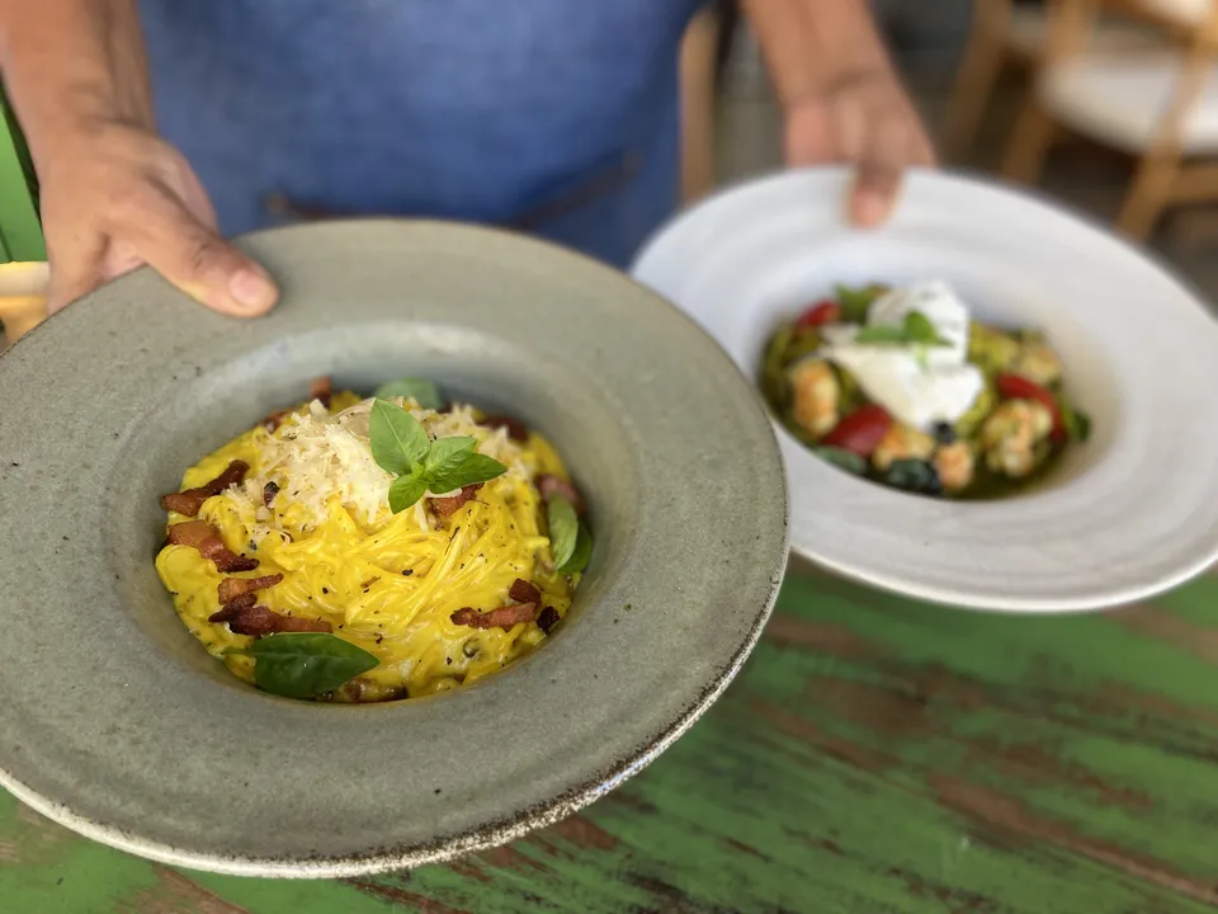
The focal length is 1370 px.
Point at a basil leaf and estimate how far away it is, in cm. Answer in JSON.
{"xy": [305, 663], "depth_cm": 43.5}
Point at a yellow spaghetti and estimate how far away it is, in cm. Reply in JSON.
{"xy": [373, 549], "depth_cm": 47.0}
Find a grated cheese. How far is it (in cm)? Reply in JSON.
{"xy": [349, 465], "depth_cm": 46.8}
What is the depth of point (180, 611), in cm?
45.1
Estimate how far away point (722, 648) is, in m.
0.413
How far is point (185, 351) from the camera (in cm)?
49.0
